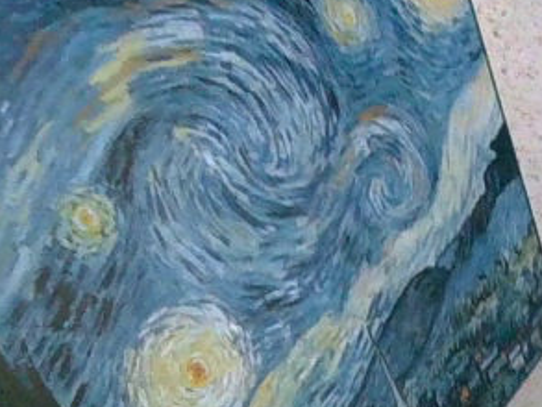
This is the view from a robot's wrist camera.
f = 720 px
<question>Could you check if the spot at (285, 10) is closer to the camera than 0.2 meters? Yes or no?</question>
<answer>Yes</answer>
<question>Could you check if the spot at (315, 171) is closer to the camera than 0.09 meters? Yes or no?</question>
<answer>No</answer>
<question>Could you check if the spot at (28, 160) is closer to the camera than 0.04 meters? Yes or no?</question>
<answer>No</answer>
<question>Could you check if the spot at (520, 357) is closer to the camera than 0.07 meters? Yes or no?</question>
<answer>No</answer>
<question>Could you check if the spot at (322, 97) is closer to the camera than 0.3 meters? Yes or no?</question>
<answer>Yes</answer>
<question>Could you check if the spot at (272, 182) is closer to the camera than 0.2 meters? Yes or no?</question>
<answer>Yes</answer>
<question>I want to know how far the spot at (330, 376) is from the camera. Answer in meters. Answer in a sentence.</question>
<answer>From the viewpoint of this photo, the spot at (330, 376) is 0.134 meters away.</answer>
